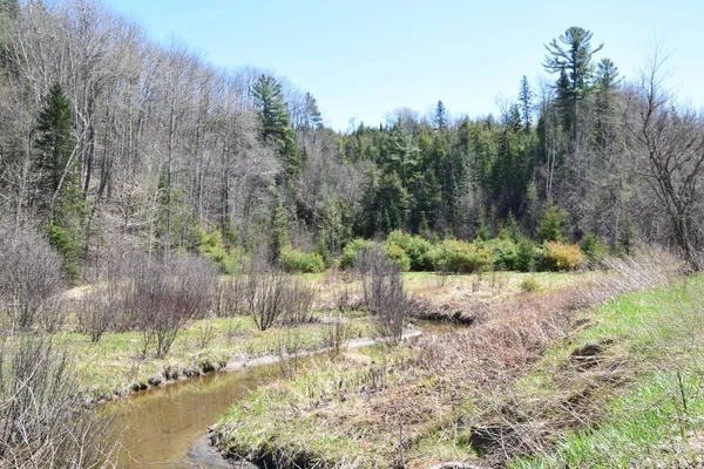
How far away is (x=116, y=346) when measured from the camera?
12828 millimetres

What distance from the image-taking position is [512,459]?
17.0ft

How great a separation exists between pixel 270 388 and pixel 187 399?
2.51 m

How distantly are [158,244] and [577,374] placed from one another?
28533 millimetres

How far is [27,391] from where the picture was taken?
199 inches

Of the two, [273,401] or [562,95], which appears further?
[562,95]

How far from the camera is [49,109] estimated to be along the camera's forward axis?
84.3ft

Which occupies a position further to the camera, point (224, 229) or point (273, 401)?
point (224, 229)

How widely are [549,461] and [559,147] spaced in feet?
153

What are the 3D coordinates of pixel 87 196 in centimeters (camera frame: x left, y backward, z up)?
(1555, -3055, 224)

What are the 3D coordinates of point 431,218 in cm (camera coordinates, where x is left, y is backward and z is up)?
(-761, -4997, 152)

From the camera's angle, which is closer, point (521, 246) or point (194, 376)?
point (194, 376)

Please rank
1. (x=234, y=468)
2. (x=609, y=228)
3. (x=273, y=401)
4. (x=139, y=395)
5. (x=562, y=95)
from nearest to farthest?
(x=234, y=468) → (x=273, y=401) → (x=139, y=395) → (x=609, y=228) → (x=562, y=95)

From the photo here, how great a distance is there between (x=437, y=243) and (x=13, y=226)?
24.8 m

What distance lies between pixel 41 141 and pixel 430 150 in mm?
37138

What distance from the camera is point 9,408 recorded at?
15.7 ft

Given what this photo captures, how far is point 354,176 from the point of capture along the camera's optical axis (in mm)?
54500

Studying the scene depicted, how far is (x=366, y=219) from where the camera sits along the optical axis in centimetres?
4891

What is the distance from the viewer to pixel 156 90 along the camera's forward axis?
35.4 metres

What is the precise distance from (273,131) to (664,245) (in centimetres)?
3824

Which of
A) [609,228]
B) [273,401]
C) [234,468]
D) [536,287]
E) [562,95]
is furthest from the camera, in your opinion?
[562,95]

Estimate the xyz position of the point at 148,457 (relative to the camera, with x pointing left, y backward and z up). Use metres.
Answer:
(3.07, -7.83, -3.37)

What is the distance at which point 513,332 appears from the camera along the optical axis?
32.2ft
